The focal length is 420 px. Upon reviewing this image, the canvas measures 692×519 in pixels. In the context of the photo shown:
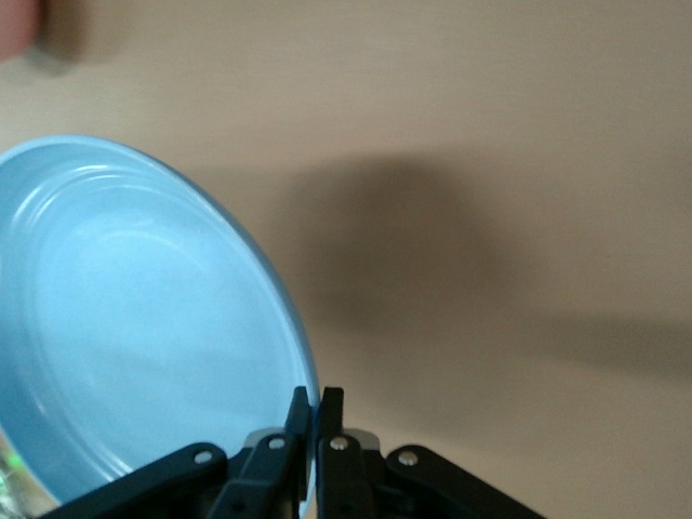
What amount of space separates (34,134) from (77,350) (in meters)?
0.324

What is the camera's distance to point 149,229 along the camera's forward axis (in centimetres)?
18.0

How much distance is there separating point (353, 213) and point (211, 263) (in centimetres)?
12.1

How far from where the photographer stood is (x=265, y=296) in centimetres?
17.1

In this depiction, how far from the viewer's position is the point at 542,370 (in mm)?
249

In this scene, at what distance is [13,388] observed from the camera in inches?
8.67

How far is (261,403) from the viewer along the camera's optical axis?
0.188 meters

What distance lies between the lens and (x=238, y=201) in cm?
32.0

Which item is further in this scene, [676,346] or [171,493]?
[676,346]

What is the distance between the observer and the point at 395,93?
0.776 feet

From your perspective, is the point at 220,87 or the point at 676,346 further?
the point at 220,87

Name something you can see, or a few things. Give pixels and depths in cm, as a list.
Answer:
- blue plate (142, 325): 19.9 cm

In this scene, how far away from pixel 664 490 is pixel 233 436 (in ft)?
0.809

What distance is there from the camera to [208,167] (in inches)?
12.72

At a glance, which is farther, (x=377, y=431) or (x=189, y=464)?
(x=377, y=431)

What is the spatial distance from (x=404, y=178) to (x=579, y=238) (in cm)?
10.0

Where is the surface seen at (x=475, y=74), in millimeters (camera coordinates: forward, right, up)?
(214, 65, 96)

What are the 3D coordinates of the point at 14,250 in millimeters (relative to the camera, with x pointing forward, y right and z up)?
(198, -160, 5)
